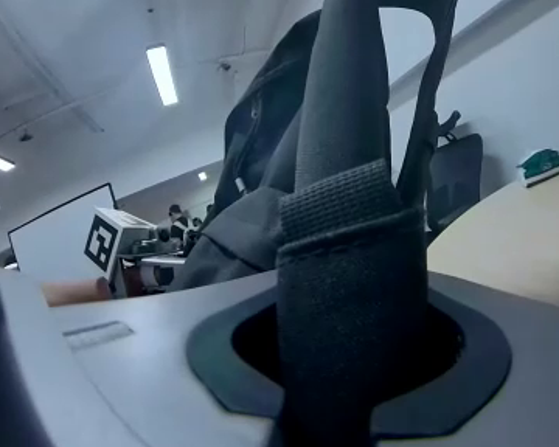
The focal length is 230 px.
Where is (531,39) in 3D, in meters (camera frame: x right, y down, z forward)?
(1.188, -0.836, 0.452)

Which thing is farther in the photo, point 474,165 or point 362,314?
point 474,165

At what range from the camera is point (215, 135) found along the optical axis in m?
4.530

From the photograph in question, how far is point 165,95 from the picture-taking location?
2.840 meters

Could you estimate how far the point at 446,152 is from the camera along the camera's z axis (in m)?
1.183

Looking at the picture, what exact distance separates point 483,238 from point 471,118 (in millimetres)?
1130

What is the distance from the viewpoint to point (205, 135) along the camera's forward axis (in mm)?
4477

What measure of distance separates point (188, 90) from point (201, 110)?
0.606 metres

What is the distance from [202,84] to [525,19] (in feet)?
13.075

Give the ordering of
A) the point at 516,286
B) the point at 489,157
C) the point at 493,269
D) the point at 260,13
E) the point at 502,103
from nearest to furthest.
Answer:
the point at 516,286 → the point at 493,269 → the point at 502,103 → the point at 489,157 → the point at 260,13

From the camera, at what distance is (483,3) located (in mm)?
491

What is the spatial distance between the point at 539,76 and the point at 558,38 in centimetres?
23.2

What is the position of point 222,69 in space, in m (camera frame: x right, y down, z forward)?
(-0.865, -1.927, 2.729)

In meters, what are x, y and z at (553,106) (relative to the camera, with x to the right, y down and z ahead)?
(1.340, -0.494, 0.540)

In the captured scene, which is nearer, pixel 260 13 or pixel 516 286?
pixel 516 286

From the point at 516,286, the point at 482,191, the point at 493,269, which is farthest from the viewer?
the point at 482,191

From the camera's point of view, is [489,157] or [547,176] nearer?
[547,176]

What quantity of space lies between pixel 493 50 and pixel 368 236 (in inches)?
60.34

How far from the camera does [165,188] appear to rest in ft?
15.265

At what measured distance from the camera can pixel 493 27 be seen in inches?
23.10

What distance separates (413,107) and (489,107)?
59.6 centimetres

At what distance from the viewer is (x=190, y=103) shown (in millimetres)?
3799

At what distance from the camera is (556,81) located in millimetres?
459
